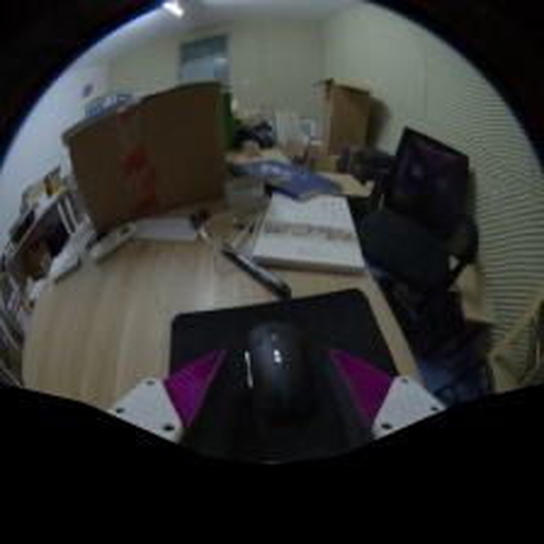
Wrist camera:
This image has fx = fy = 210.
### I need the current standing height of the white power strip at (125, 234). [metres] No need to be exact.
Approximately 0.02 meters

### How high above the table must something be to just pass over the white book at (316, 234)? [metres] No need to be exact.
Approximately 0.02 meters

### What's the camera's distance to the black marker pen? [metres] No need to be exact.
Approximately 0.28 meters

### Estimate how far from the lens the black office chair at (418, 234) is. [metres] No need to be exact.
Approximately 0.89 meters

